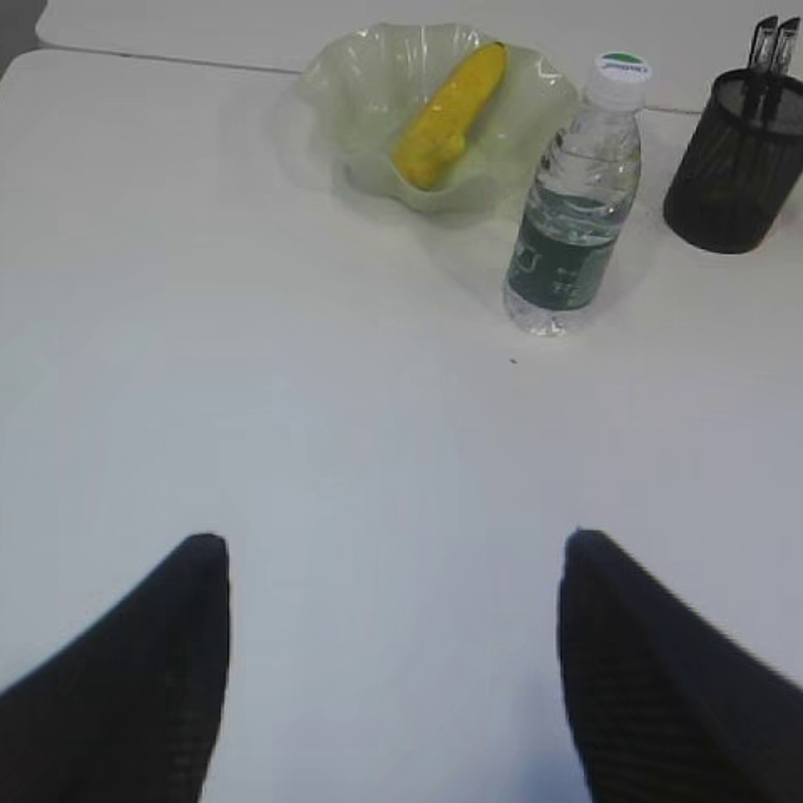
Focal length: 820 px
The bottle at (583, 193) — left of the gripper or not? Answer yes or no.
No.
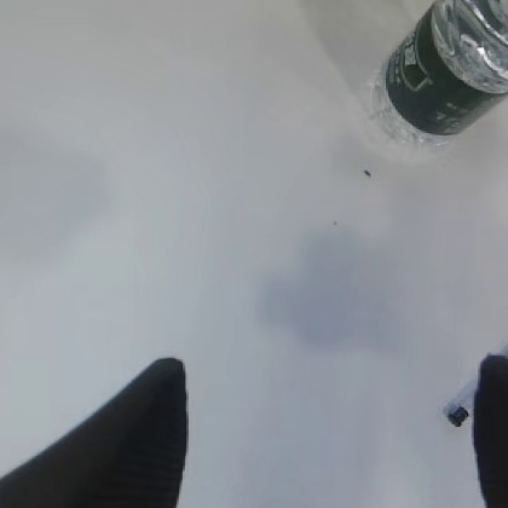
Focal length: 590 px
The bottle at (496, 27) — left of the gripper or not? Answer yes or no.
No.
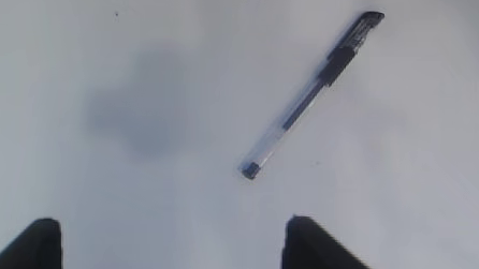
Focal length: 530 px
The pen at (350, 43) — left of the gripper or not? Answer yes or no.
No.
